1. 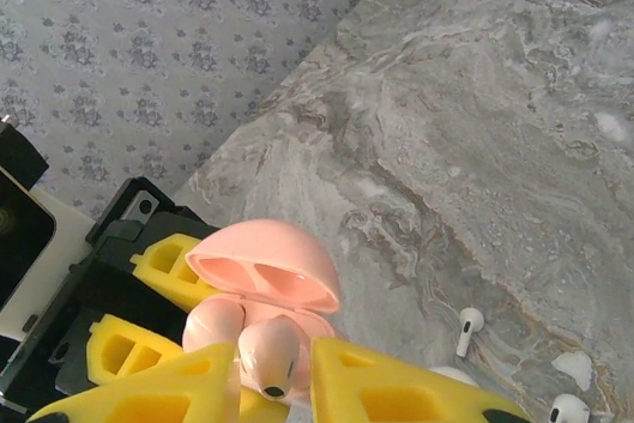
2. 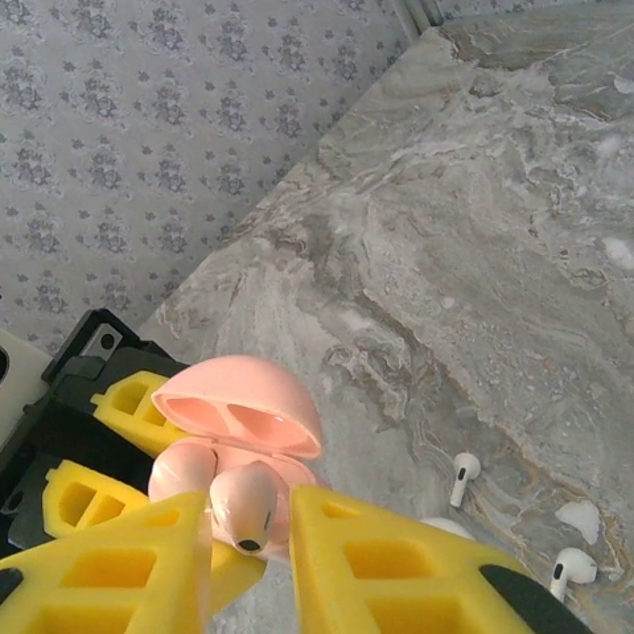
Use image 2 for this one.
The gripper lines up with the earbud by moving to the right.
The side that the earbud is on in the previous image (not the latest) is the right.
